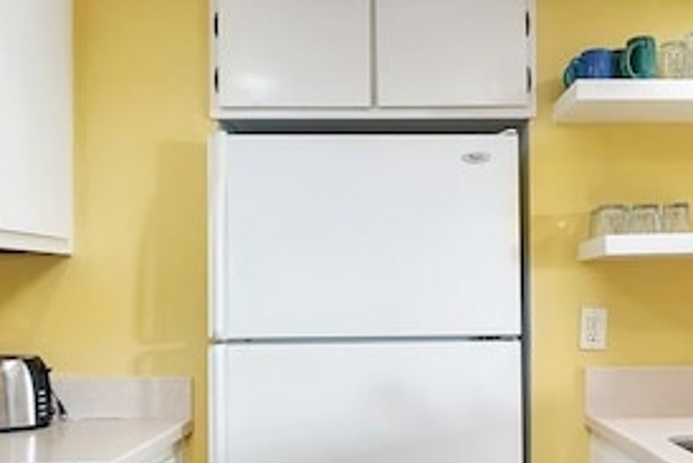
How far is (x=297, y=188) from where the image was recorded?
2.05 meters

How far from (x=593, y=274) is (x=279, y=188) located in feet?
3.07

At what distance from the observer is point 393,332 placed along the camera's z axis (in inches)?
79.0

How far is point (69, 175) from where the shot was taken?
229 cm

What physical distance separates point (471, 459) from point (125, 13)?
5.25 feet

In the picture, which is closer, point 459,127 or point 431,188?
point 431,188

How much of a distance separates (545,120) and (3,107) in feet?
4.62

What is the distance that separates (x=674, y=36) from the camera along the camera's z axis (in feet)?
7.49

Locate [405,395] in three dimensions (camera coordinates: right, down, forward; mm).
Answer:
(160, 435, 1977)

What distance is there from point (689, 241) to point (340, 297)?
92 centimetres

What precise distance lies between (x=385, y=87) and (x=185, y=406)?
3.50 feet

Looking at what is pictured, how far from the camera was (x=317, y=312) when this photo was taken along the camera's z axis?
2.02 meters

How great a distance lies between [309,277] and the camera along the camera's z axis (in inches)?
80.0

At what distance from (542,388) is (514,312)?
32 cm

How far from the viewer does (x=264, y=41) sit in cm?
228

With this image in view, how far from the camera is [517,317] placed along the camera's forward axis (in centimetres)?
201

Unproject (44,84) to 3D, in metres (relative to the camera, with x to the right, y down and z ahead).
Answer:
(-0.77, -0.36, 2.16)

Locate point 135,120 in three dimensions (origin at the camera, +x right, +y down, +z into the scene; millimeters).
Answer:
(-598, -304, 2363)

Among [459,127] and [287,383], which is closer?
[287,383]

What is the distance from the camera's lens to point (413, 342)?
200 centimetres
